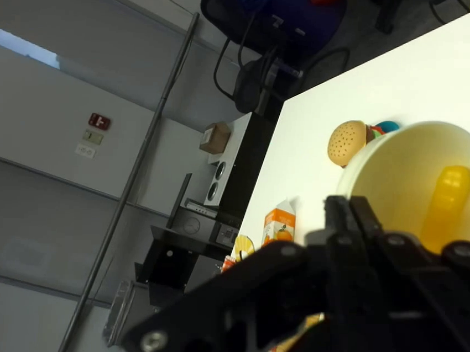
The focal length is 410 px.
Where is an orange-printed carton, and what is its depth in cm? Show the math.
Location: (279, 223)
Edges: (264, 222), (295, 224)
Size in the image = sqrt((295 - 264)^2 + (224 - 222)^2) = 31 px
True size ≈ 5.2 cm
Distance from the camera = focal length * true size / size in the image = 410 * 5.2 / 31 = 68.8 cm
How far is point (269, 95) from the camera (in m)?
2.581
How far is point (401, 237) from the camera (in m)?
0.129
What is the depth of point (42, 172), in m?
2.454
